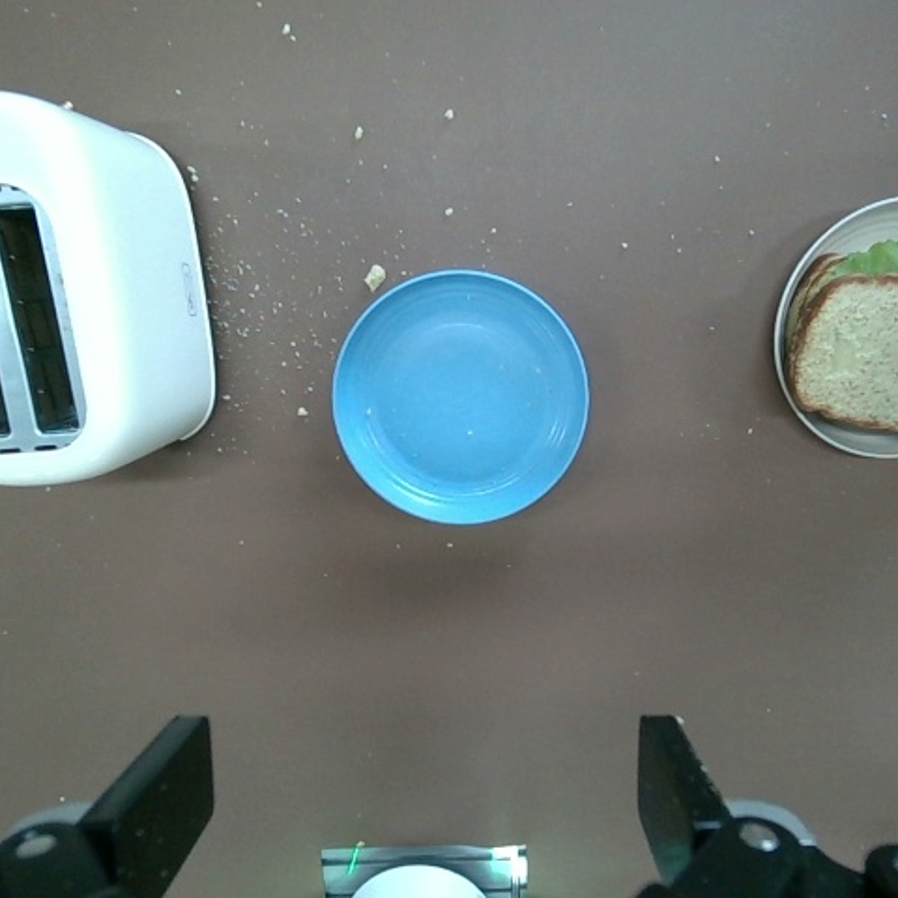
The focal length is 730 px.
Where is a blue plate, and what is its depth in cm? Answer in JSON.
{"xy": [461, 378], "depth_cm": 57.4}
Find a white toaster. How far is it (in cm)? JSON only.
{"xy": [32, 238], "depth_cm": 41.6}
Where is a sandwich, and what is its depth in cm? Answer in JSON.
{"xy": [893, 335], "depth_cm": 51.3}
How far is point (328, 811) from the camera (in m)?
0.67
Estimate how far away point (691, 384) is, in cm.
58.4
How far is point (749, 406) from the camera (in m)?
0.59
